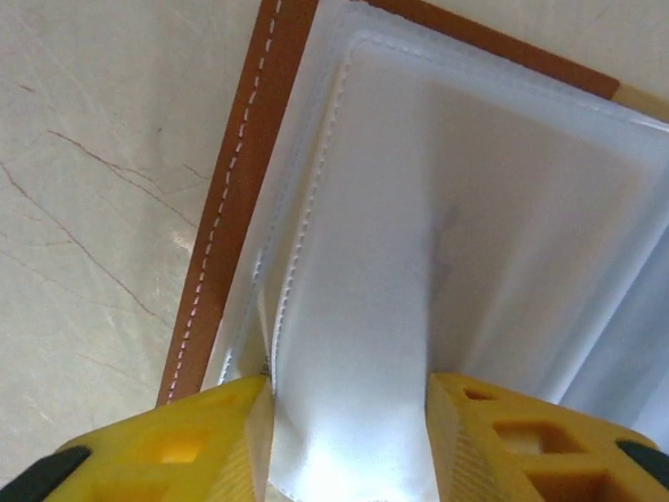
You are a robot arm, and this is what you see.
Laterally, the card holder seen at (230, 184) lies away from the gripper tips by 23 mm left.
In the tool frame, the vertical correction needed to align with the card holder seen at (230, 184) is 42 mm up.
